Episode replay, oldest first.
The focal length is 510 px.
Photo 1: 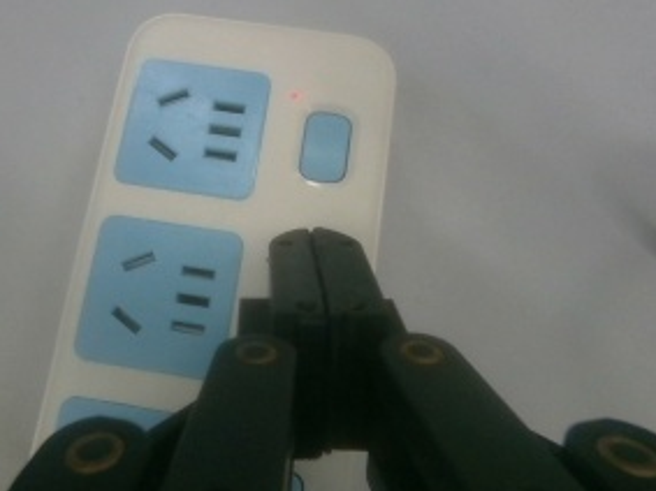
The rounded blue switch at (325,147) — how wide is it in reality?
1.2 cm
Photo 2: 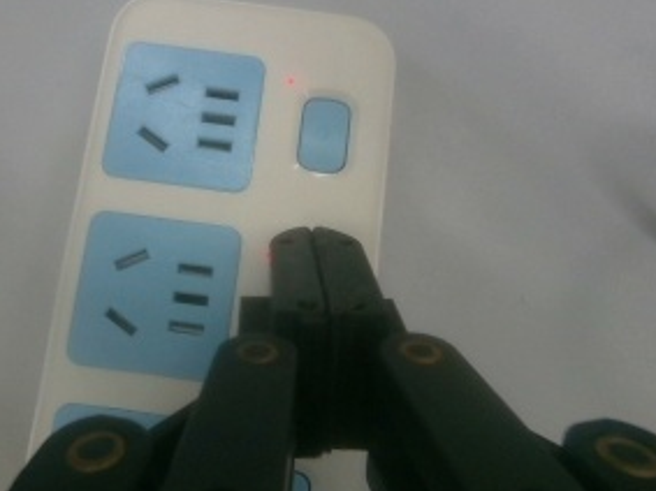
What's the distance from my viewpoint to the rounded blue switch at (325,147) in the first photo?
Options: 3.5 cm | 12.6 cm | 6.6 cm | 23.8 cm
12.6 cm
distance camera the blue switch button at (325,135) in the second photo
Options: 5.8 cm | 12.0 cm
12.0 cm
